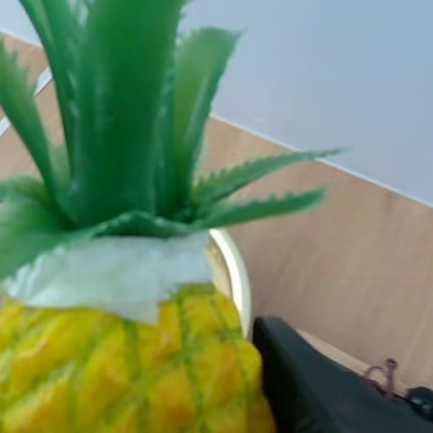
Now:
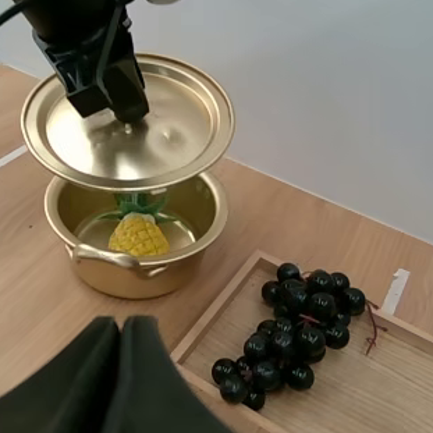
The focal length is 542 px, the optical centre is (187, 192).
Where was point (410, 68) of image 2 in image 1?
out of view
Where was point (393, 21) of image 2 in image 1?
out of view
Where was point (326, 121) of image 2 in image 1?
[397, 103]
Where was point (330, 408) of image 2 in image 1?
out of view
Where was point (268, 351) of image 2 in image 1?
out of view
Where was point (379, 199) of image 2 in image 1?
out of view
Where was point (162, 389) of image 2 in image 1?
on the gripper
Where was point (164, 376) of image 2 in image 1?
on the gripper
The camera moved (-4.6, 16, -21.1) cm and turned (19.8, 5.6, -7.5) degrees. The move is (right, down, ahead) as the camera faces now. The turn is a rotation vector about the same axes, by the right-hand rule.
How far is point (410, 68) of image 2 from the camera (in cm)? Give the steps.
Same point in image 1: out of view, so can't triangulate
Estimated depth ≈ 50.3 cm
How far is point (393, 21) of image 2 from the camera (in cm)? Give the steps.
Same point in image 1: out of view, so can't triangulate
Estimated depth ≈ 49.0 cm
